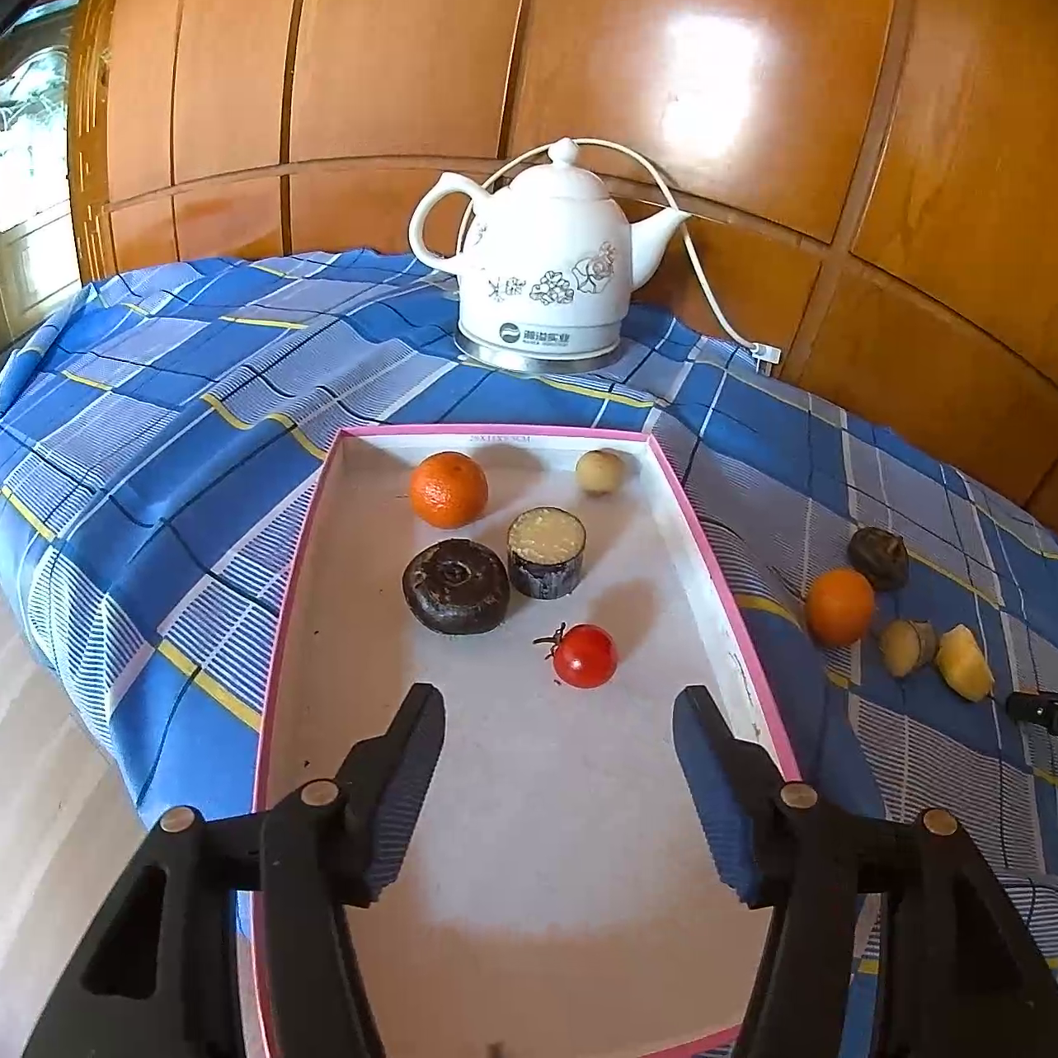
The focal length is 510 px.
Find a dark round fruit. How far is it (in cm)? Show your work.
Pixel: (458, 590)
Endpoints: (402, 586), (509, 586)
Apparent size = 509 − 402 = 107 px
Actual size ≈ 4.5 cm
Depth = focal length × actual size / apparent size = 510 × 4.5 / 107 = 21.4 cm
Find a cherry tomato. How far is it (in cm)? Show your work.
Pixel: (581, 654)
Endpoints: (555, 671), (610, 635)
Apparent size = √((610 − 555)² + (671 − 635)²) = 66 px
Actual size ≈ 2.6 cm
Depth = focal length × actual size / apparent size = 510 × 2.6 / 66 = 20.1 cm
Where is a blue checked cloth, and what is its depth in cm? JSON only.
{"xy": [141, 457], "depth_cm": 25.2}
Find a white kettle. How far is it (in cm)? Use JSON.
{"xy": [549, 266], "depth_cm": 33.5}
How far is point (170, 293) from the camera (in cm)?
48.5
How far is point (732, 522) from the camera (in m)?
0.289
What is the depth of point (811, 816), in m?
0.068
